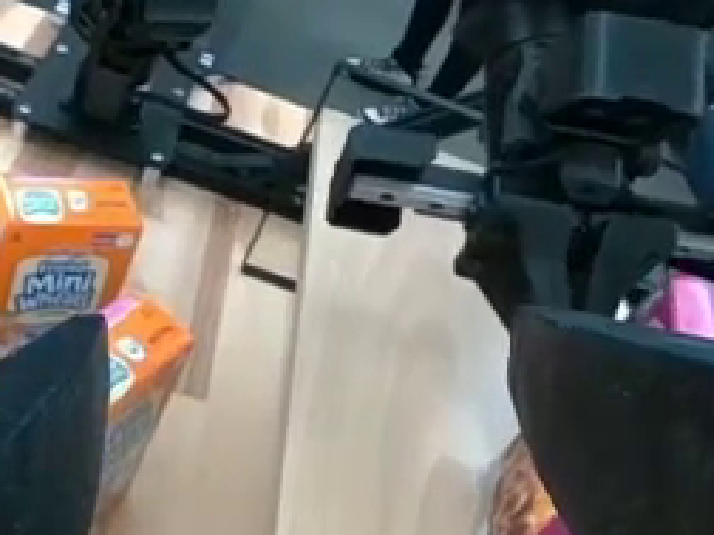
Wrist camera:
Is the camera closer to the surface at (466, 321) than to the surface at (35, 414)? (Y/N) N
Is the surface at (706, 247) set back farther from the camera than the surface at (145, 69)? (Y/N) N
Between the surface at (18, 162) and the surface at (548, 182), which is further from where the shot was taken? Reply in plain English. The surface at (18, 162), I'd say.
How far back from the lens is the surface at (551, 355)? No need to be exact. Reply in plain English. The surface at (551, 355) sits about 4in away.
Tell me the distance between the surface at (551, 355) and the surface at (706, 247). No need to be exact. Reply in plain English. The distance is about 13in.
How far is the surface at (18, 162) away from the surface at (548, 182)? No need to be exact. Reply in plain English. 17in
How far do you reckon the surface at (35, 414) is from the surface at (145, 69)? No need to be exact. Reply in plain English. Somewhere around 25in.
